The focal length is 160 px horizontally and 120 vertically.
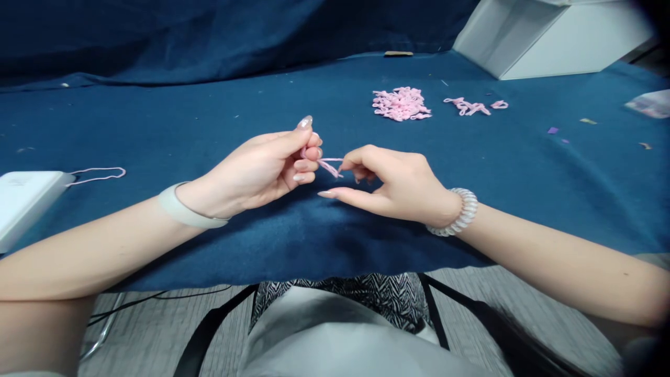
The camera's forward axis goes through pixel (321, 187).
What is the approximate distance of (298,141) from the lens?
5.32 inches

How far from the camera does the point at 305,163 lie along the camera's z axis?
14.4cm

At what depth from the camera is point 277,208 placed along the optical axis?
223 mm

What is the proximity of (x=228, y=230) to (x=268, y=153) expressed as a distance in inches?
6.14

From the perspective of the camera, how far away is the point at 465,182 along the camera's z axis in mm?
238

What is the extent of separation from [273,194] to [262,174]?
4.0cm

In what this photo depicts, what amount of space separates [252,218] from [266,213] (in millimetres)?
19

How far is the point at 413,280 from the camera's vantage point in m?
0.370

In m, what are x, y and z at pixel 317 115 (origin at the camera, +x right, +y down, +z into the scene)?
(-0.009, -0.195, 0.335)

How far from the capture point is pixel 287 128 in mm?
321

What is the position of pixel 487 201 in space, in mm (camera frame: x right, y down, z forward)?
(225, 24, 223)

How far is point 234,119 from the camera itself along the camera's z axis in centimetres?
33.8

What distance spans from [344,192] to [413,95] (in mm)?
360

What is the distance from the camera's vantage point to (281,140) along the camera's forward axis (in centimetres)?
13.2

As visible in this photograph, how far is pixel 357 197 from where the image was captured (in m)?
0.153

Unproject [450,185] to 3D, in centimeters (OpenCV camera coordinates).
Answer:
(18.6, -0.5, 23.7)

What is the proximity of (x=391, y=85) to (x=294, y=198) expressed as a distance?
1.363 ft
